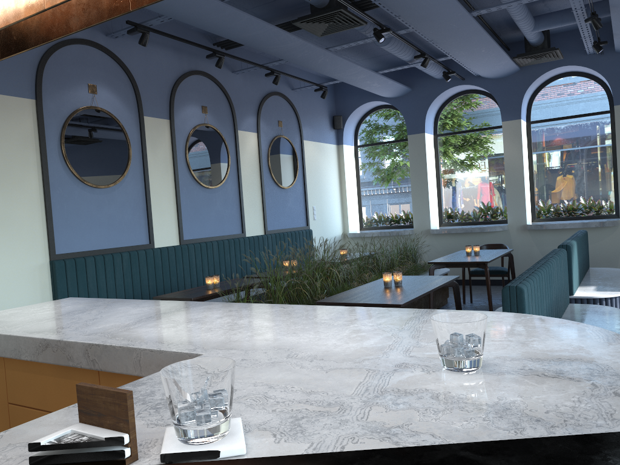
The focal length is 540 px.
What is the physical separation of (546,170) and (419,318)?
27.1 ft

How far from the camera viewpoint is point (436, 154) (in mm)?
9803

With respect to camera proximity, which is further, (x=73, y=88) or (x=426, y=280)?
(x=73, y=88)

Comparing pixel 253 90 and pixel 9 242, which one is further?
pixel 253 90

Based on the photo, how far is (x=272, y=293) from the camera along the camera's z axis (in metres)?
4.69

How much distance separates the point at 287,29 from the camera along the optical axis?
6866 millimetres

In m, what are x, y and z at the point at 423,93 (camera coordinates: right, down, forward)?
(1.98, -2.42, 9.36)

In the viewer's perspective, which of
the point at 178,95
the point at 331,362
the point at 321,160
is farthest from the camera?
the point at 321,160

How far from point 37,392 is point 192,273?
16.1 feet

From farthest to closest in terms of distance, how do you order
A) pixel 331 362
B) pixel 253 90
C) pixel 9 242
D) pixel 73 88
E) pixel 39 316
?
pixel 253 90 > pixel 73 88 > pixel 9 242 > pixel 39 316 > pixel 331 362

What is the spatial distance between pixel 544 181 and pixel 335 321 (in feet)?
27.3

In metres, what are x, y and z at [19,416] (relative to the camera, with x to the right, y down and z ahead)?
(-0.99, 0.63, 1.83)

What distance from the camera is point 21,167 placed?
4931 mm

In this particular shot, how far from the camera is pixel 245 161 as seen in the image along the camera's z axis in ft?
25.6

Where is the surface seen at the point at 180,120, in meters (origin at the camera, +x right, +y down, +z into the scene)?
(-1.61, -1.39, 6.70)

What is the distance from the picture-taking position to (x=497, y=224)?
9.06 metres

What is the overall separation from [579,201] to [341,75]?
4363 millimetres

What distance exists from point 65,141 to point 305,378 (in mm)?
5017

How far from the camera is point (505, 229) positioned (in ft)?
28.5

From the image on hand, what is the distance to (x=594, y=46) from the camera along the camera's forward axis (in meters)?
7.12

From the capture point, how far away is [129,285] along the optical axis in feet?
19.1

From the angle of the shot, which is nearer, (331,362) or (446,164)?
(331,362)

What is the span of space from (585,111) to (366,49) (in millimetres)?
3628
